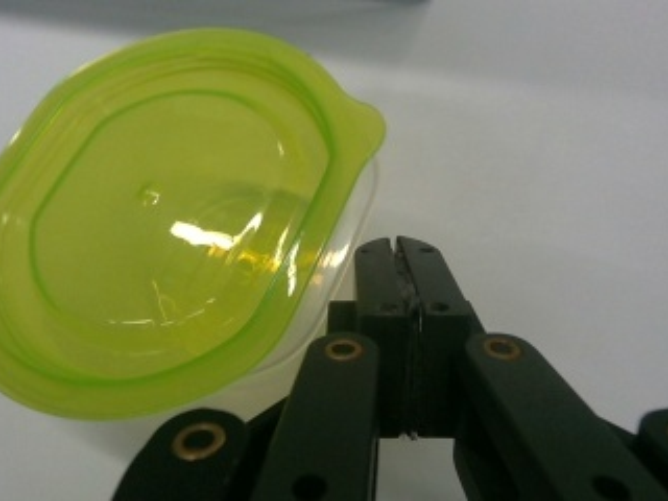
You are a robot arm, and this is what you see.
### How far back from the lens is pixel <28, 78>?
25.0 centimetres

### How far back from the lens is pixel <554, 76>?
16.9 centimetres

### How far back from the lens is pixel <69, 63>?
24.5 centimetres

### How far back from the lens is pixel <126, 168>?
18.3 centimetres

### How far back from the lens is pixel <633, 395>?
12.3 centimetres

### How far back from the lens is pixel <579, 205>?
14.9 centimetres

